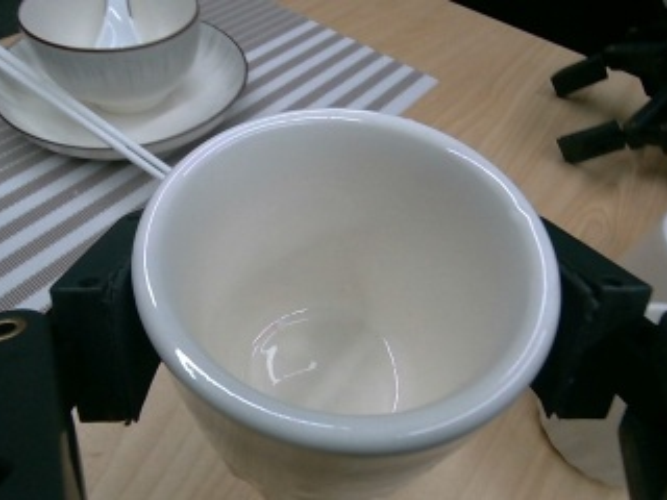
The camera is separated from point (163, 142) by 0.281 meters.
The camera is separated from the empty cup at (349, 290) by 0.134 meters.
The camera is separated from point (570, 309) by 0.081 meters.
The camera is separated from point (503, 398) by 0.066 meters.
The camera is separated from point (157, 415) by 0.210 meters.
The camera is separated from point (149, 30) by 0.326 meters.
